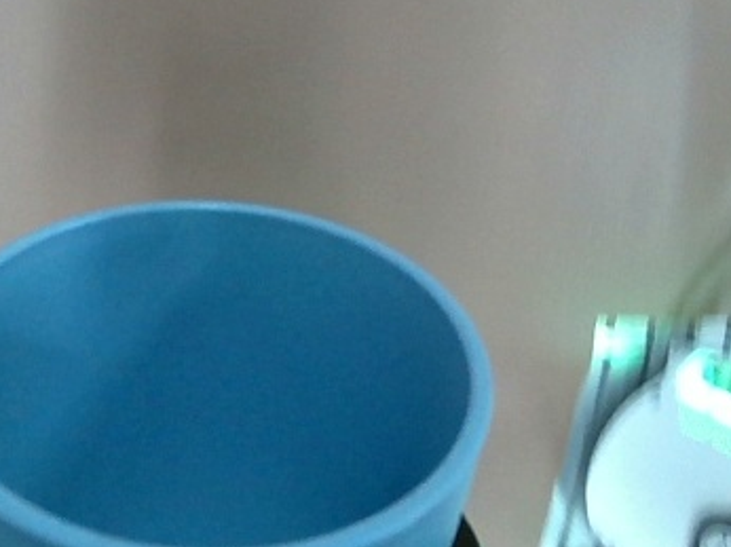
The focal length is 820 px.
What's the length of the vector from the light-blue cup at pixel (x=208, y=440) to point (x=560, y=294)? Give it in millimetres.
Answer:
~387 millimetres
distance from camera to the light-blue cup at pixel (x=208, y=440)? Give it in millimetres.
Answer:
~217 millimetres
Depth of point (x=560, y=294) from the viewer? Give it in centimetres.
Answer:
~56.4 centimetres
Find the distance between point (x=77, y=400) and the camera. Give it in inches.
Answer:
~7.7 inches
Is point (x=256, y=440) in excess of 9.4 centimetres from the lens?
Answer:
Yep
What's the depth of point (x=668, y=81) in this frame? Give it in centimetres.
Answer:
~55.1 centimetres
